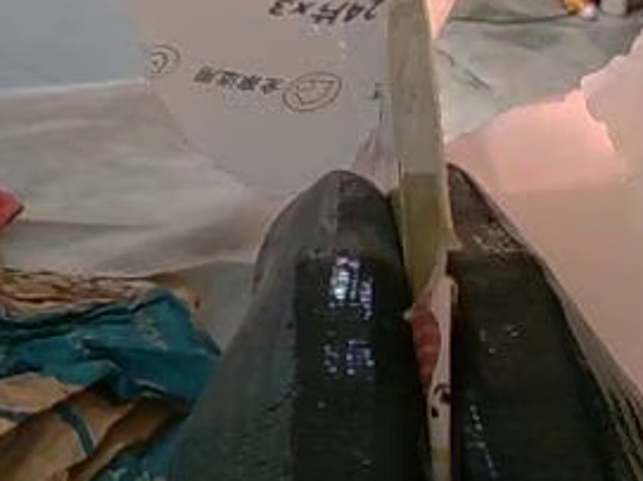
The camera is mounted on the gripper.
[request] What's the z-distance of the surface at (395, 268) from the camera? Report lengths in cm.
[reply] 7.5
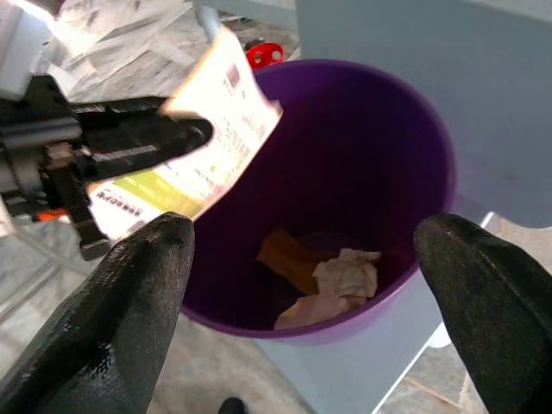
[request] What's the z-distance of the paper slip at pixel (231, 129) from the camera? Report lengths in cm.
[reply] 23.8
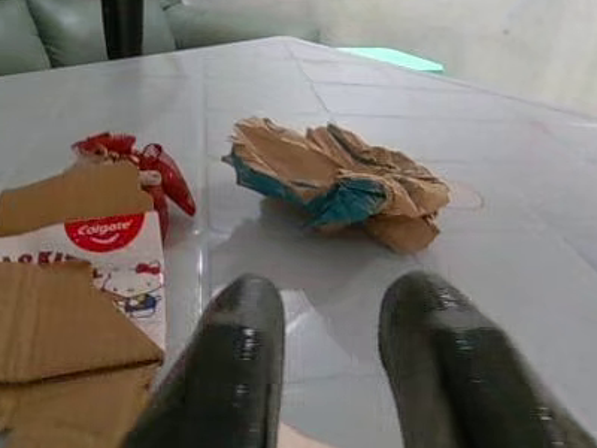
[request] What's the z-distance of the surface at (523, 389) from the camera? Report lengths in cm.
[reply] 6.6
